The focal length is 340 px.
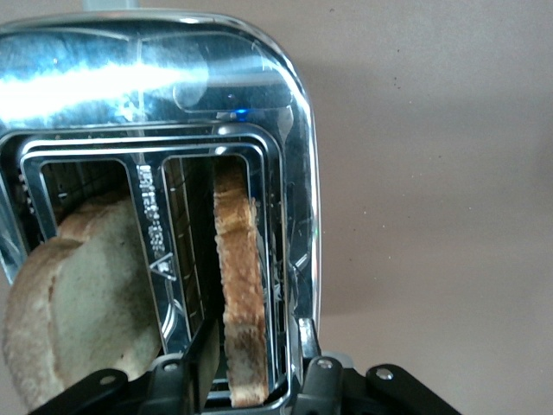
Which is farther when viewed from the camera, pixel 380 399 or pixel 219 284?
pixel 219 284

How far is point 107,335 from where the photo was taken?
15.6 centimetres

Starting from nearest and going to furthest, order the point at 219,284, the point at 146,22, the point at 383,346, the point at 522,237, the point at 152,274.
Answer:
the point at 146,22, the point at 152,274, the point at 219,284, the point at 522,237, the point at 383,346

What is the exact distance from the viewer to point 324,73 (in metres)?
0.300

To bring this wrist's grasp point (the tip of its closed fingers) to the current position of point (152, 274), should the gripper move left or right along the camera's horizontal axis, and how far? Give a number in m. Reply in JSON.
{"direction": "left", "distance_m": 0.050}

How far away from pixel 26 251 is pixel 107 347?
0.191ft

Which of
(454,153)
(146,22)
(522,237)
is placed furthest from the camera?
(522,237)

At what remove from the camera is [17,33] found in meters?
0.123

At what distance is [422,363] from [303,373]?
1.238ft

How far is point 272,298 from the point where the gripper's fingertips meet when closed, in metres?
0.020

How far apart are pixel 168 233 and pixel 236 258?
4.3 cm

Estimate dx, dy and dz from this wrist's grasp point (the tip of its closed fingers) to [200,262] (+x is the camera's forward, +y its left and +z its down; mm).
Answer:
(13, 32, -35)

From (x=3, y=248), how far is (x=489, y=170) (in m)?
0.398

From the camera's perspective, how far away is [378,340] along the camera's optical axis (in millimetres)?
416

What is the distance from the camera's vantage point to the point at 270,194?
147 mm

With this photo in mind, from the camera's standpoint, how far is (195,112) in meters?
0.133

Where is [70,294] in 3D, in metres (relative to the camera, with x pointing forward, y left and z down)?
(0.132, 0.083, 0.033)

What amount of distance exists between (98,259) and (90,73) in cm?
7.8

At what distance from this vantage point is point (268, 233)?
0.505 feet

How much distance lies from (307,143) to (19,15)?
0.947 ft

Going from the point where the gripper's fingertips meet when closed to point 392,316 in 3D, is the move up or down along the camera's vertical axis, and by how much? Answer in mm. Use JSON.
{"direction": "down", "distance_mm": 64}

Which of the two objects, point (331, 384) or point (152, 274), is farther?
point (152, 274)

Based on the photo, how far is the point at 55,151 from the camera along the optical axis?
13.8 cm

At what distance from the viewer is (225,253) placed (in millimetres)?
128

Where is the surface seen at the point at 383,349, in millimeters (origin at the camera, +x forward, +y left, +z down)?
(422, -132, 175)

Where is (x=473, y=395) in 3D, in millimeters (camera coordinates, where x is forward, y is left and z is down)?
(462, -270, 256)

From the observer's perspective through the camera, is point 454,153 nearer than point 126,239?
No
